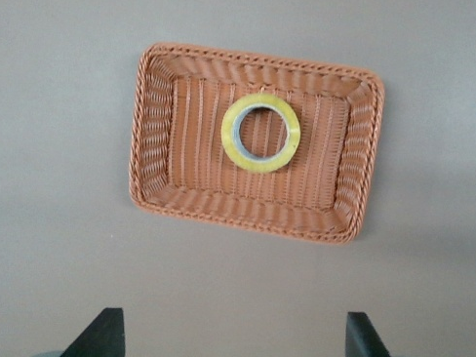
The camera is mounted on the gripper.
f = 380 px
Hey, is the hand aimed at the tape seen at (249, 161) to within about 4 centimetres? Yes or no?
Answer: No.
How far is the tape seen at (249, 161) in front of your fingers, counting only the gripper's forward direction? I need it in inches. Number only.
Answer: 15.4
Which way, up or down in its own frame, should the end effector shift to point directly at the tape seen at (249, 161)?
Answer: up
